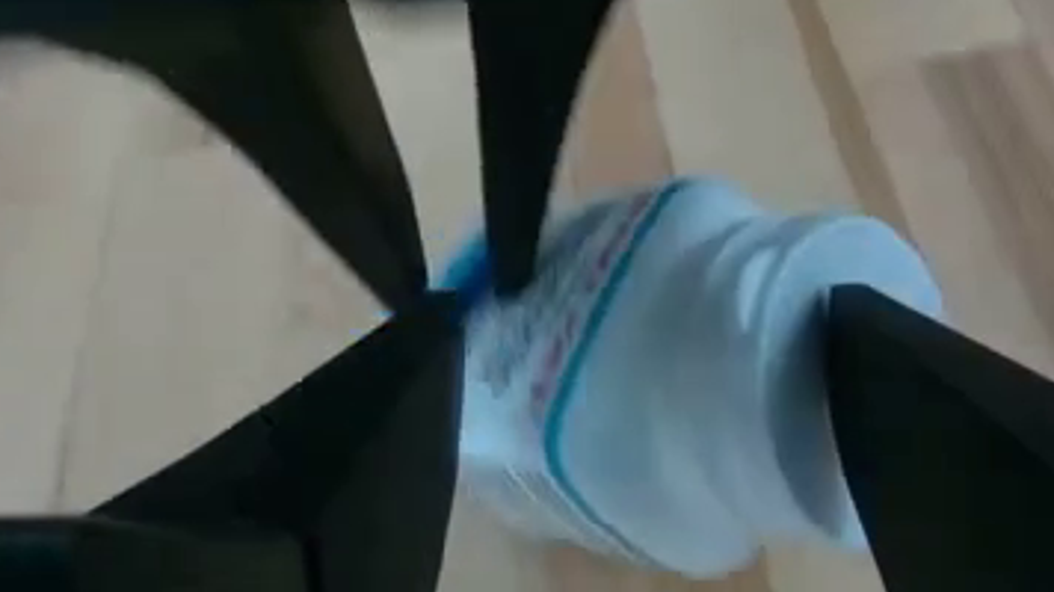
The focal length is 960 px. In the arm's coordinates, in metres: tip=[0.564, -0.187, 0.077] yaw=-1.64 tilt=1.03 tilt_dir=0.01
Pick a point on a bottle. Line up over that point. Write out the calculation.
Bottle: at (661, 362)
Going straight down, the gripper lands at: (643, 378)
Offset right in the image ≈ 0.002 m
Offset up in the image ≈ 0.001 m
Image right, in the arm's axes = (cos(yaw), sin(yaw)) = (cos(-1.64), sin(-1.64)) = (-0.069, -0.998)
Image up, in the arm's axes = (-sin(yaw), cos(yaw)) = (0.998, -0.069)
Move = offset right × image right + offset up × image up = 0.002 × (-0.069, -0.998) + 0.001 × (0.998, -0.069) = (0.001, -0.002) m
Goal = tip + move = (0.564, -0.187) + (0.001, -0.002) = (0.565, -0.189) m
Length of the move = √(0.001² + (-0.002)²) = 0.002 m
Lined up before moving (within 0.02 m)? 0.002 < 0.02, so yes
